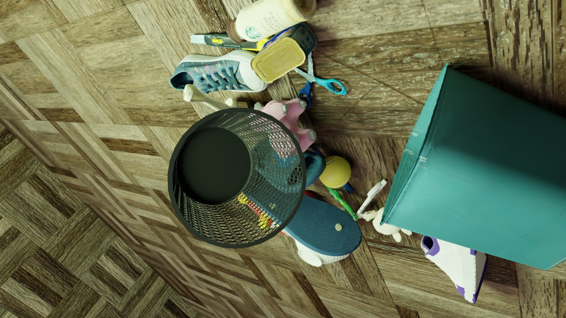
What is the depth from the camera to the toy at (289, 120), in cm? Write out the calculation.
Opposite edges: (257, 102), (308, 147)
Actual span across the view ≈ 13.1 cm
Span in pixels = sqrt((308 - 257)^2 + (147 - 102)^2) = 68 px
Focal length ≈ 410 px
Depth = focal length * actual span / span in pixels = 410 * 13.1 / 68 = 79.0 cm
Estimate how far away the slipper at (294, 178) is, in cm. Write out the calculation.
Opposite edges: (274, 163), (325, 163)
Actual span across the view ≈ 10.5 cm
Span in pixels = 325 - 274 = 51 px
Depth = focal length * actual span / span in pixels = 410 * 10.5 / 51 = 84.4 cm
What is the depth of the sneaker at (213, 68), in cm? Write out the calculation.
Opposite edges: (170, 85), (267, 83)
Actual span across the view ≈ 18.6 cm
Span in pixels = sqrt((267 - 170)^2 + (85 - 83)^2) = 97 px
Depth = focal length * actual span / span in pixels = 410 * 18.6 / 97 = 78.6 cm
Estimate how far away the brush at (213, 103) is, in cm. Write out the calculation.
Opposite edges: (184, 87), (247, 108)
Actual span across the view ≈ 12.1 cm
Span in pixels = sqrt((247 - 184)^2 + (108 - 87)^2) = 66 px
Depth = focal length * actual span / span in pixels = 410 * 12.1 / 66 = 75.2 cm
